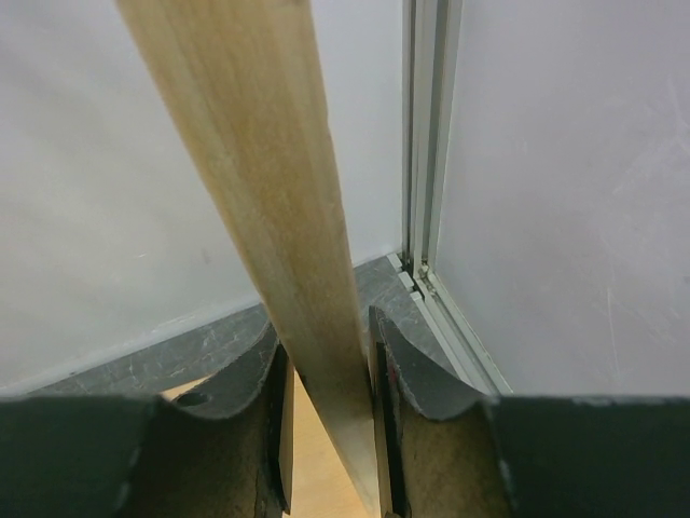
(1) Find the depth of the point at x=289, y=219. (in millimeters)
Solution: Its depth is about 70 millimeters.
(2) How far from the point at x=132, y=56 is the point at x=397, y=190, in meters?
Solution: My estimate is 0.255 meters.
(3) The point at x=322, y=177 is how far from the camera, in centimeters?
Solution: Its depth is about 6.7 centimeters.
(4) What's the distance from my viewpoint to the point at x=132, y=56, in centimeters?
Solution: It's 25.6 centimeters away.
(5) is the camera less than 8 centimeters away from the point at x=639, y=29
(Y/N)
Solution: N
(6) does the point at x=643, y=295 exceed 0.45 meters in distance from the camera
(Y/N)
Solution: N
